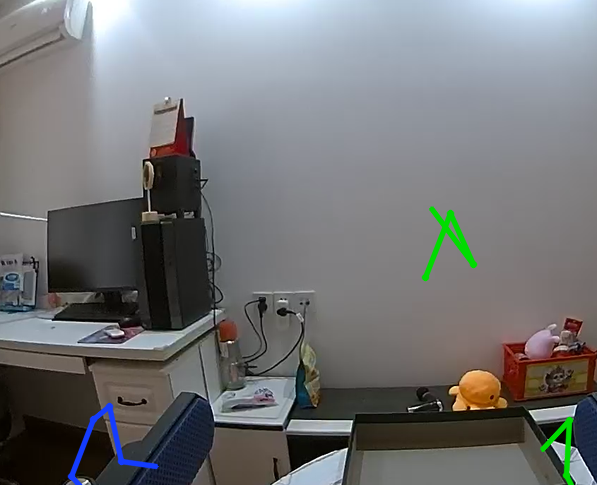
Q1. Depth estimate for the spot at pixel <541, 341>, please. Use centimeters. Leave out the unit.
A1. 134

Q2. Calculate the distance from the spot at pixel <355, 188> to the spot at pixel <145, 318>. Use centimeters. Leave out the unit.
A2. 88

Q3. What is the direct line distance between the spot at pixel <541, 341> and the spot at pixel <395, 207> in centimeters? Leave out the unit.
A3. 73

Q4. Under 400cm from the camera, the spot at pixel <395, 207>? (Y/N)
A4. Y

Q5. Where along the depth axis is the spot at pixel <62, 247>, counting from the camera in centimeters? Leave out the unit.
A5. 169

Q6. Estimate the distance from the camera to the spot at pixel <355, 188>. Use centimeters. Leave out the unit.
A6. 160

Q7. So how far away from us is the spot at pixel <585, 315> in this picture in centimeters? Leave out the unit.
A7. 145

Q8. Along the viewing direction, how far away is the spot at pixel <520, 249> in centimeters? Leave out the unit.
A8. 150

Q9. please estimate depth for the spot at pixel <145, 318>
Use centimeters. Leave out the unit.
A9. 142

